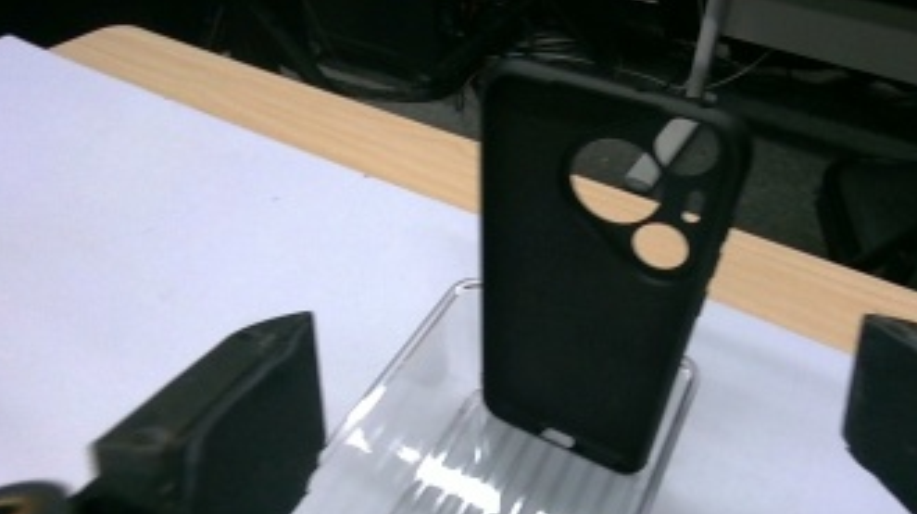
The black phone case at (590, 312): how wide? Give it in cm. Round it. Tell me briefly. Edge to edge, the black phone case at (590, 312) spans 8 cm.
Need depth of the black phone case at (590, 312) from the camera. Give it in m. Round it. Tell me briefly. The distance between the lens and the black phone case at (590, 312) is 0.22 m.
